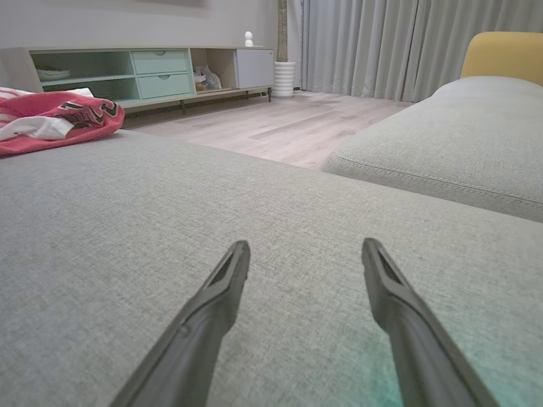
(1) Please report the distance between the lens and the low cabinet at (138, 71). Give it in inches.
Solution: Roughly 77.6 in.
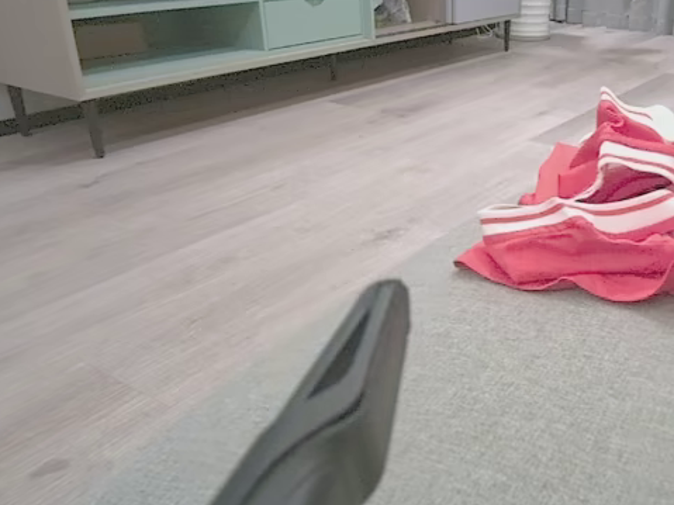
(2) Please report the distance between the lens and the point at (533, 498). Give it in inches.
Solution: Roughly 9.4 in.
